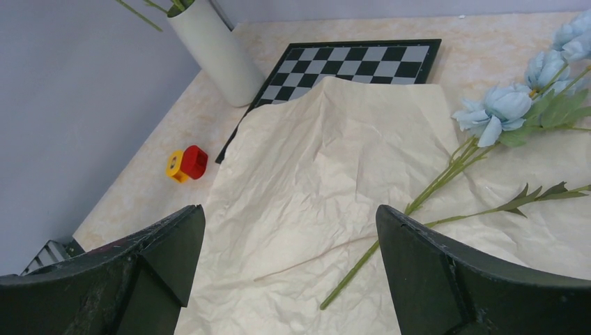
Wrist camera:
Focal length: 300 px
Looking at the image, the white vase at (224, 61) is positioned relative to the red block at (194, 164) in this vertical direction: up.
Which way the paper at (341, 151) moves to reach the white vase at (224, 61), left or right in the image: left.
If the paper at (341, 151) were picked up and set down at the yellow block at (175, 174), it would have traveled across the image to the left.
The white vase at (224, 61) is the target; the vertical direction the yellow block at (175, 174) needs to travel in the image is up.
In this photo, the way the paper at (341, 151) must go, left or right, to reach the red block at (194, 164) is left.
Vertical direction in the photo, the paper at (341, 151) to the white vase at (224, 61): up.
